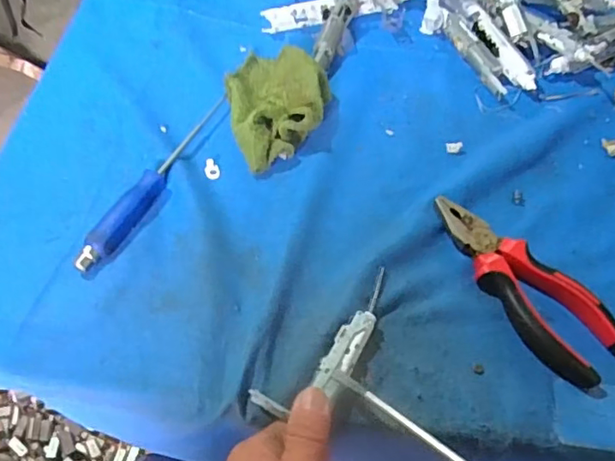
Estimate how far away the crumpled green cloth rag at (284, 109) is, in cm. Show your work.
Opposite edges: (254, 54), (254, 174)
Actual size: about 10.0 cm
Apparent size = 174 - 54 = 120 px
Focal length: about 560 px
Distance = focal length * actual size / apparent size = 560 * 10.0 / 120 = 46.7 cm
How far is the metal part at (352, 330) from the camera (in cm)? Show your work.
Opposite edges: (384, 268), (317, 388)
Actual size: about 8.9 cm
Apparent size = sqrt((384 - 317)^2 + (388 - 268)^2) = 137 px
Distance = focal length * actual size / apparent size = 560 * 8.9 / 137 = 36.4 cm
